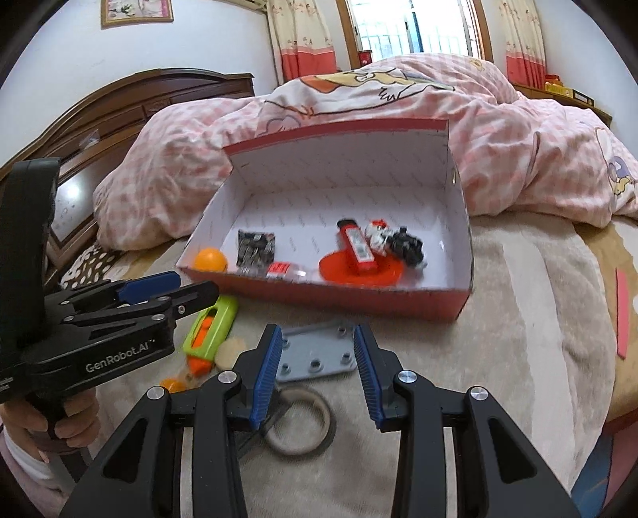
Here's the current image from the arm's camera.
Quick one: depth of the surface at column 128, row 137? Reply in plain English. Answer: Depth: 0.727 meters.
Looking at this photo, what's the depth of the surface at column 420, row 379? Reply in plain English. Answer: Roughly 0.074 meters from the viewpoint.
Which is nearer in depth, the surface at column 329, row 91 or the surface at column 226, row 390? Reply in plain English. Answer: The surface at column 226, row 390 is closer to the camera.
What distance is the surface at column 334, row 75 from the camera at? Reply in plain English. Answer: About 0.293 meters.
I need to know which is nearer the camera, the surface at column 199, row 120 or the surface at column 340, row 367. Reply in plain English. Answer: The surface at column 340, row 367 is in front.
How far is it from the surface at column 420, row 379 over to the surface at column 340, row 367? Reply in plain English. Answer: It's about 0.097 meters.
